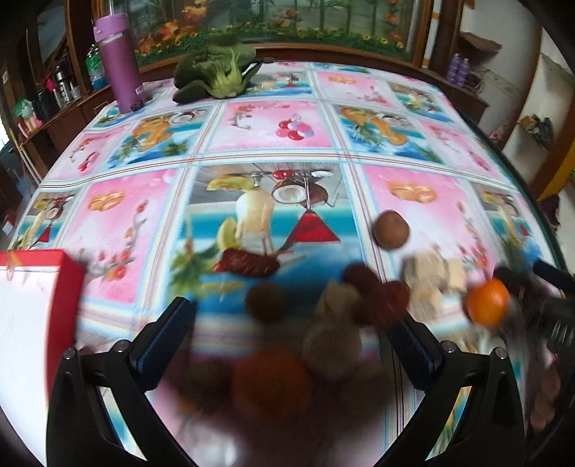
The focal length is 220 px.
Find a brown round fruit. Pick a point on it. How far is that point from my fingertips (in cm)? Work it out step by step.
Where the fingertips would meet: pixel (284, 294), depth ≈ 13.1 cm
Brown round fruit: pixel (266, 302), depth ≈ 9.8 cm
Forward = object depth - fingertip depth = 9.8 - 13.1 = -3.3 cm
Right of the fingertips ≈ -0.8 cm
Down from the fingertips ≈ -0.5 cm
Distance = √(forward² + right² + down²) = √((-3.3)² + (-0.8)² + (-0.5)²) = 3.4 cm
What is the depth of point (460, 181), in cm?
18.1
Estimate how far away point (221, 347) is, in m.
0.099
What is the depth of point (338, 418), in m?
0.078
